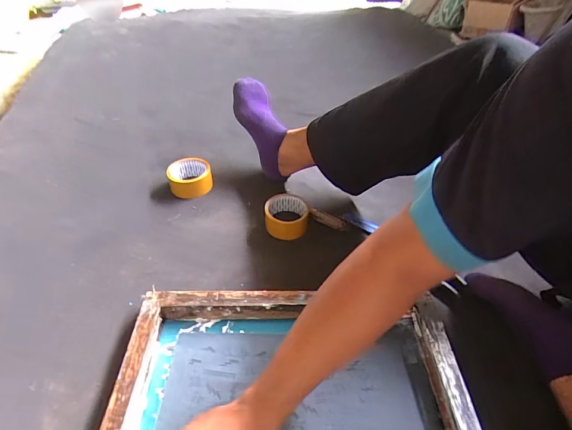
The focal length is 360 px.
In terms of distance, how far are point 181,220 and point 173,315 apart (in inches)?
9.16

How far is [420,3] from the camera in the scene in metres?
2.075

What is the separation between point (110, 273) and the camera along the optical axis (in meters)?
0.648

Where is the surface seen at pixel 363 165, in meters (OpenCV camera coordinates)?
(0.150, -0.096, 0.697)

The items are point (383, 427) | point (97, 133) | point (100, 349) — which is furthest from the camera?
point (97, 133)

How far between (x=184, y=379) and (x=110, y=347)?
129mm

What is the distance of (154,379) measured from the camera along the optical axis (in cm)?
51.3

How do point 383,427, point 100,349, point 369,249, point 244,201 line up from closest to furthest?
point 369,249, point 383,427, point 100,349, point 244,201

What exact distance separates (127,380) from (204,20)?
169.1cm

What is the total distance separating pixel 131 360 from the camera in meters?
0.495

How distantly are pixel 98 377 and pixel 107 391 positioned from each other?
0.025m

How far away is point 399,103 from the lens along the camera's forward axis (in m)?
0.563

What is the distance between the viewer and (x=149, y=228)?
725mm

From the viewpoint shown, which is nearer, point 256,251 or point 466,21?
point 256,251

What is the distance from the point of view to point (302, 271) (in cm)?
66.3

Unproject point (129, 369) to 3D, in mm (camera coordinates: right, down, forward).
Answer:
(-210, 207, 486)

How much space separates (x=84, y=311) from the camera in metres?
0.594

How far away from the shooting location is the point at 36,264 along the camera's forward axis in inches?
25.24

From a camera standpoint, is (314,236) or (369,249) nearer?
(369,249)

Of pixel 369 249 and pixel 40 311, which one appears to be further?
pixel 40 311

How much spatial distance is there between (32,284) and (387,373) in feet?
1.946

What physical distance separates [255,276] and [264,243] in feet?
0.228

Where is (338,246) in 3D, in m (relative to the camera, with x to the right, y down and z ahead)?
(0.100, 0.060, 0.690)
